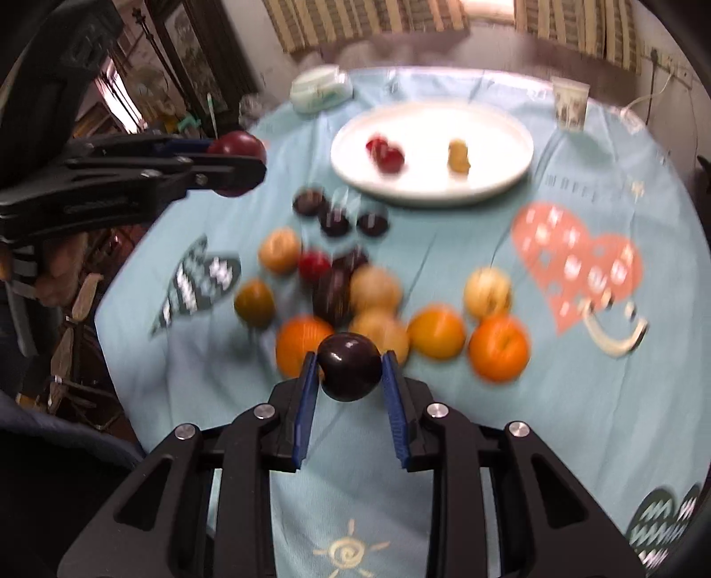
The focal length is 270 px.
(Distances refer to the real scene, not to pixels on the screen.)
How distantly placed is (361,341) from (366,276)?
3.65 inches

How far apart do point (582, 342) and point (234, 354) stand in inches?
11.93

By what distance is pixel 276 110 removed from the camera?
559mm

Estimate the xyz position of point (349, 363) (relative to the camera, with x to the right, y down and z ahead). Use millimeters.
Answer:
(-1, 31, 114)

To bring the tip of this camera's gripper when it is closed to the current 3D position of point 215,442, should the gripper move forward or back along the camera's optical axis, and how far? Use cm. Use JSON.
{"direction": "back", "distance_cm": 6.4}

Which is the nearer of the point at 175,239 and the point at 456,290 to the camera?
the point at 456,290

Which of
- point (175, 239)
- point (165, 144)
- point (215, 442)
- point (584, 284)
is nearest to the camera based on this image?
point (215, 442)

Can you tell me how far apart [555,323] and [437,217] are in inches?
5.87

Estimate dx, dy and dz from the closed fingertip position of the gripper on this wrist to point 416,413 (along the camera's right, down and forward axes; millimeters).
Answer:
(19, 3, -50)

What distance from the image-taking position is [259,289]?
234 millimetres

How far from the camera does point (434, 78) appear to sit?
1.533 feet

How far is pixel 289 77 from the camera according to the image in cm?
116.8

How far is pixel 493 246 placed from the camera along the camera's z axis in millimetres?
219

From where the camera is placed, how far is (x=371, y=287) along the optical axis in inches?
7.93

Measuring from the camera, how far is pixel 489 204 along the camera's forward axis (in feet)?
0.803

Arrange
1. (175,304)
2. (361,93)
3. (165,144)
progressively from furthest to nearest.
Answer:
(361,93)
(175,304)
(165,144)

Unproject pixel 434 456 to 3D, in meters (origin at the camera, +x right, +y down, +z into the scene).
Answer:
(0.023, 0.046, 0.063)

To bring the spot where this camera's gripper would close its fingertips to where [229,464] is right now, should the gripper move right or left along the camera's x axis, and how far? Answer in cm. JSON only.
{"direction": "left", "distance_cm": 3.1}

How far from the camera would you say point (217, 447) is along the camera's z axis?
0.063m

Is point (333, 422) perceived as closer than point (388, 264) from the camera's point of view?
Yes

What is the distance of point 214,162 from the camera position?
0.366ft

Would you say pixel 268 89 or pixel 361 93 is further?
pixel 268 89

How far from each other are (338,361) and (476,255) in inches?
6.60

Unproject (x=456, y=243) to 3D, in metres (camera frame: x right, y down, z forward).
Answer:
(0.095, -0.042, 0.232)

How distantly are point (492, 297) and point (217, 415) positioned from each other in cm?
24.4

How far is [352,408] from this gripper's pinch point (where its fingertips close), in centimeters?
7.5

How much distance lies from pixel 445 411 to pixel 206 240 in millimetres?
374
